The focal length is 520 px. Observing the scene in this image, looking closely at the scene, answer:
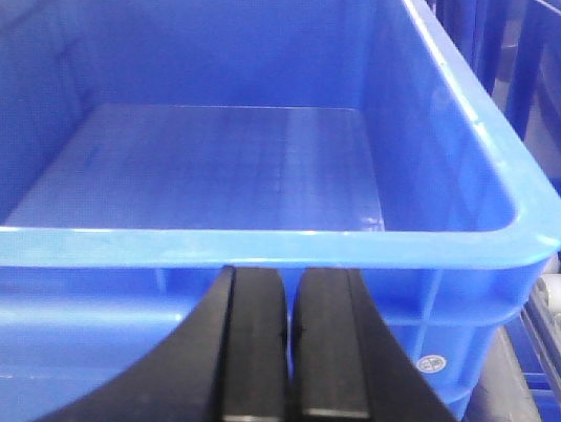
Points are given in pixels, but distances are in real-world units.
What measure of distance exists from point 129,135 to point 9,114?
0.441 ft

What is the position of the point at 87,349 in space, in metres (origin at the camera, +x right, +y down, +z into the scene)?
(-0.049, 0.035, 0.134)

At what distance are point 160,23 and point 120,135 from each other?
0.383 feet

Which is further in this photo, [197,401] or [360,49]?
[360,49]

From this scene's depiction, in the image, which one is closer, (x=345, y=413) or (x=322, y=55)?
(x=345, y=413)

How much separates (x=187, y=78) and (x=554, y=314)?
359mm

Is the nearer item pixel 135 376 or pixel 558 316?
pixel 135 376

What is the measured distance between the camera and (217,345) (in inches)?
3.36

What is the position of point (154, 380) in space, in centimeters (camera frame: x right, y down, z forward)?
(-1.8, 2.4, 7.5)

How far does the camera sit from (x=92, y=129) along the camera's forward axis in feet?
1.58

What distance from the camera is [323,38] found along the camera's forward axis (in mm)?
525

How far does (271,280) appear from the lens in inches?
4.31

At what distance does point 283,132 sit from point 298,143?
0.076 feet

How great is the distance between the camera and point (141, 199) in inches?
17.02

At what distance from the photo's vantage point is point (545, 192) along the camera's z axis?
0.13 metres

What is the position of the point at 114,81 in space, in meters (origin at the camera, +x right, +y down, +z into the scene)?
(-0.163, -0.128, 0.504)

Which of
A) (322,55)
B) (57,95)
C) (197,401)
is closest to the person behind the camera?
(197,401)

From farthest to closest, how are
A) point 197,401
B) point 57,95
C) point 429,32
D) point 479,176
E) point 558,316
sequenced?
point 57,95 → point 558,316 → point 429,32 → point 479,176 → point 197,401

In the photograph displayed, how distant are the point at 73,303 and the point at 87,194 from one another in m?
0.34

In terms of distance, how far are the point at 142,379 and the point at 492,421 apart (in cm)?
25.4

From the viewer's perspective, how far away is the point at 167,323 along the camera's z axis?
0.12 m

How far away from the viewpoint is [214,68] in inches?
18.89

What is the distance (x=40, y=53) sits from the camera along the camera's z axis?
1.432 ft
